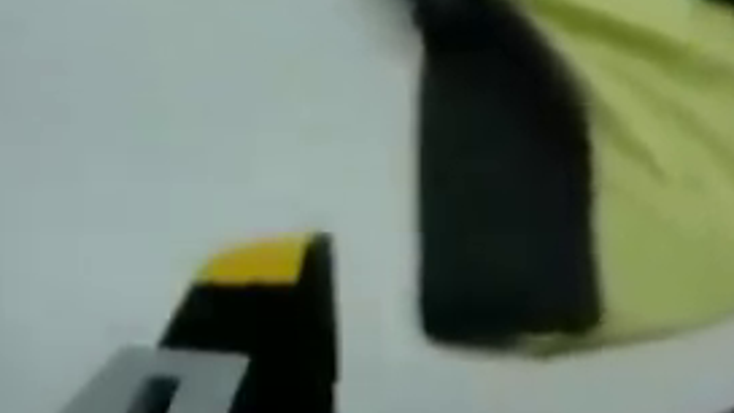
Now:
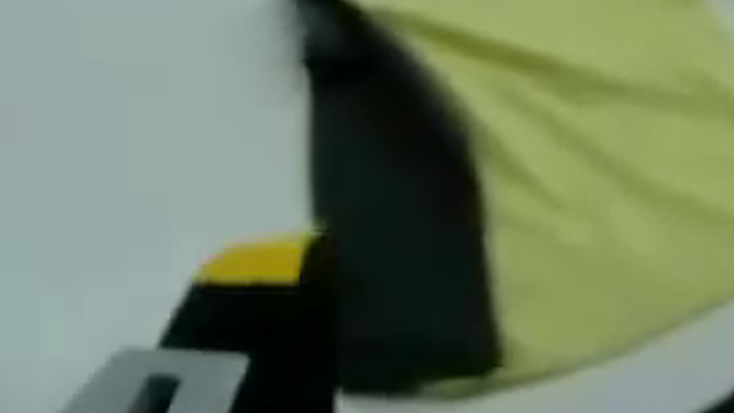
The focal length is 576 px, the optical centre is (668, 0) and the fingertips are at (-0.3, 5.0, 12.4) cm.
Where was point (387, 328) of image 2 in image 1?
[489, 284]
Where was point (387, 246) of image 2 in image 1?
[492, 207]
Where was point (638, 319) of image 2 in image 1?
[731, 292]
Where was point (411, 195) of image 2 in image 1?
[522, 158]
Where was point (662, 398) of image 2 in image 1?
out of view
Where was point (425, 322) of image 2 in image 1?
[527, 280]
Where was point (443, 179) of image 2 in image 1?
[553, 146]
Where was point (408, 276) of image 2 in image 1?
[515, 234]
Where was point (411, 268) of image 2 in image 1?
[518, 227]
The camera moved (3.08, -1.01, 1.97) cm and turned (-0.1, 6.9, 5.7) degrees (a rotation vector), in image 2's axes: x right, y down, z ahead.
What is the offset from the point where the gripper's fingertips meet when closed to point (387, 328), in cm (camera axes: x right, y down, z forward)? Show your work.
Same point in image 1: (489, 284)
Lens distortion: too large to triangulate
Depth by eye ≈ 21.6 cm
Right of the camera ≈ -13.3 cm
Down from the camera ≈ 15.5 cm
From the fingertips = (right, down, depth) - fingertips = (-13.3, 15.5, 21.6) - (-0.3, 5.0, 12.4) = (-13.0, 10.5, 9.2) cm
Is that point where the fingertips would close? no
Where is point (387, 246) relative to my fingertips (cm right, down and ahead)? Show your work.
Same point in image 1: (492, 207)
Lens distortion: too large to triangulate
Depth by eye ≈ 25.4 cm
Right of the camera ≈ -14.6 cm
Down from the camera ≈ 12.8 cm
From the fingertips = (right, down, depth) - fingertips = (-14.6, 12.8, 25.4) - (-0.3, 5.0, 12.4) = (-14.3, 7.8, 13.0) cm
Is that point where the fingertips would close? no
